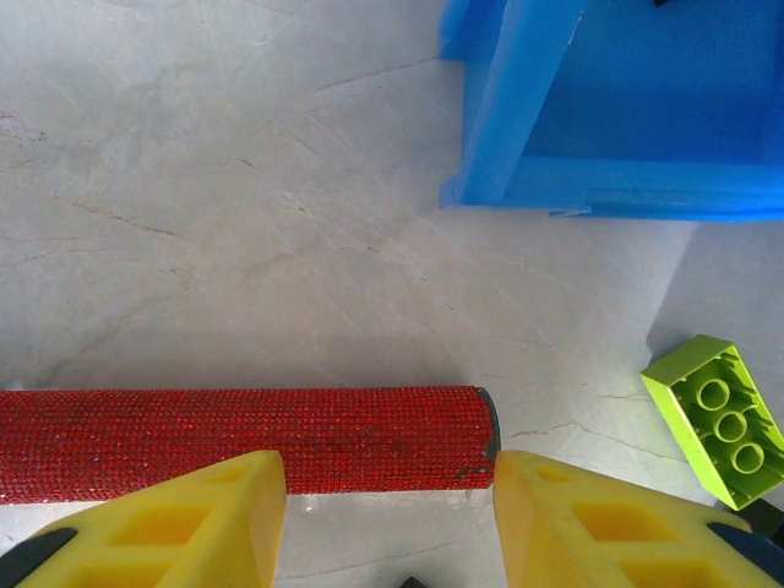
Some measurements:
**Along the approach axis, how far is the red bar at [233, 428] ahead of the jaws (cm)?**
6.2 centimeters

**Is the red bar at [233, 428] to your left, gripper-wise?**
yes

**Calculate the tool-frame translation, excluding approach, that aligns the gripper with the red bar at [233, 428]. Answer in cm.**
left: 5.3 centimeters and down: 4.2 centimeters

